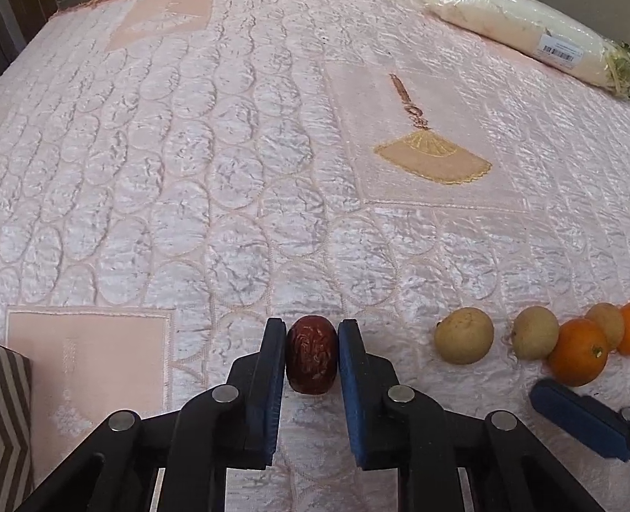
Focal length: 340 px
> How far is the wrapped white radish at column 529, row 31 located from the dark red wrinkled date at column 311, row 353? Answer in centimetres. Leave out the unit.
37.1
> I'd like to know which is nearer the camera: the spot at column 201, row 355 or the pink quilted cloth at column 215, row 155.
spot at column 201, row 355
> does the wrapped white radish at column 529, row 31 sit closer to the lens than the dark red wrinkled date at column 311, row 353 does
no
